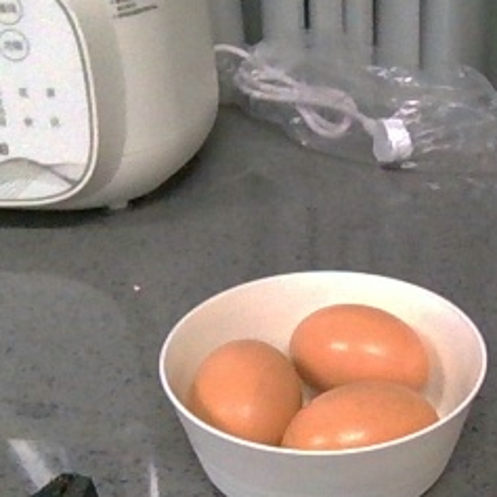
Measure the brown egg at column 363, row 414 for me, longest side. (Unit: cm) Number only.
5

